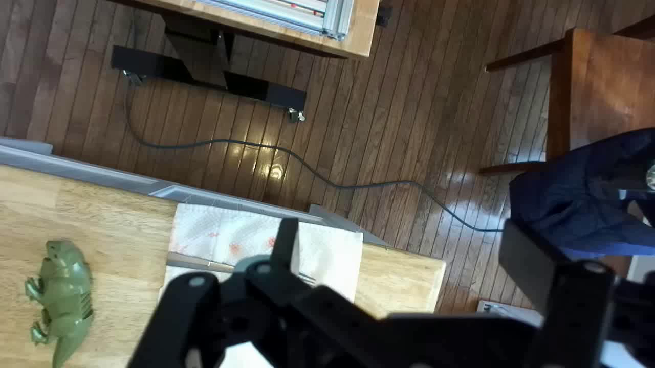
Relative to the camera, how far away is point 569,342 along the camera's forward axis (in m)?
0.077

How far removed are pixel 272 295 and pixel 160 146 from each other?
1406 millimetres

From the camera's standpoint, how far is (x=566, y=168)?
1.023m

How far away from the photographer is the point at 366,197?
158.3 centimetres

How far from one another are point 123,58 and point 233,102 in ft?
1.232

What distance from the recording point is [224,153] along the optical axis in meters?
1.417

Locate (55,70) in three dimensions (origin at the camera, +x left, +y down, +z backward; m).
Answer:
(0.924, -0.390, -1.266)

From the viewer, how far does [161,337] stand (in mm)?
87

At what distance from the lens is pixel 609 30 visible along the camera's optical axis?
70.43 inches

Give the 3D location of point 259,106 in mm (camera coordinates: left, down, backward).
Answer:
(269, -308, -1436)

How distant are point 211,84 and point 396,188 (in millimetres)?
858

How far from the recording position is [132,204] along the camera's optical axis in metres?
0.496

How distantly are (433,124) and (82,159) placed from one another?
135.9 cm

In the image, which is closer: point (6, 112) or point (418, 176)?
point (6, 112)

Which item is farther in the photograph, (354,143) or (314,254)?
(354,143)

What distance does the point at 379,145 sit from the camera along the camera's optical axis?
5.178 feet

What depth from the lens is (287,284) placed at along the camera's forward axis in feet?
0.347

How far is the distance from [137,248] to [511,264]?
1.588 ft

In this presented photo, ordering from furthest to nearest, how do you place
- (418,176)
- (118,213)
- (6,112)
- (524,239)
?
(418,176)
(6,112)
(118,213)
(524,239)

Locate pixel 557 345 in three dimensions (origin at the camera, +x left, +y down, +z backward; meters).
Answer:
(-0.046, 0.032, -0.076)

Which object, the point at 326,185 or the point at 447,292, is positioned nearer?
the point at 326,185

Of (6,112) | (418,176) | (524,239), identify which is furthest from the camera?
(418,176)

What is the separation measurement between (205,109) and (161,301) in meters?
1.387
